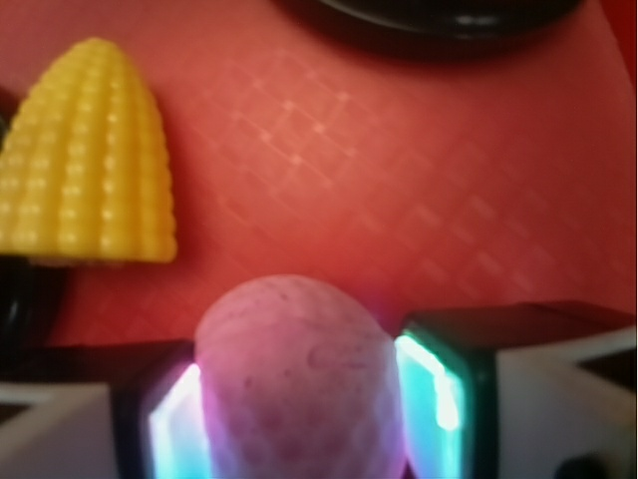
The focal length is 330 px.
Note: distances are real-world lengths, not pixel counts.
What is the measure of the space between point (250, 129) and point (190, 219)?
23mm

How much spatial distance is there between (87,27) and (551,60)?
0.108 metres

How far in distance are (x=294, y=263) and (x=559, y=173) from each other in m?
0.062

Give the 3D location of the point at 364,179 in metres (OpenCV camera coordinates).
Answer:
(0.013, -0.014, 0.070)

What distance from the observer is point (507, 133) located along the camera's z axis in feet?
0.227

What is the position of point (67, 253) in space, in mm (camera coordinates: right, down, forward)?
(-34, 1, 45)

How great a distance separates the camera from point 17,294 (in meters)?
0.065

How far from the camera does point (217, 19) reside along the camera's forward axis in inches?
2.77

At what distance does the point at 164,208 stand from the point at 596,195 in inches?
3.62

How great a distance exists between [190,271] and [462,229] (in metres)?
0.060

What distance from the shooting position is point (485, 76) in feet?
0.226

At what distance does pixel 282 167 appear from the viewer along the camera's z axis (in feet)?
0.231

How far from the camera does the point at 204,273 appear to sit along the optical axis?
0.072 metres

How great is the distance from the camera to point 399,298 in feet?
0.230

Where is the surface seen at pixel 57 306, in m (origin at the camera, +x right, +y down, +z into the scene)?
(-0.058, 0.015, 0.073)

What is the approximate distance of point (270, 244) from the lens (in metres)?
0.071

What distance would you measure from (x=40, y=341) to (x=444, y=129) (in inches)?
4.07

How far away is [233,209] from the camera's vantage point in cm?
7.1
